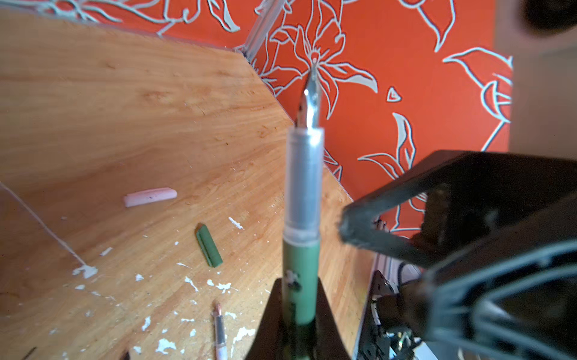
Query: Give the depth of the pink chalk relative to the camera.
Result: Roughly 26.2 cm.
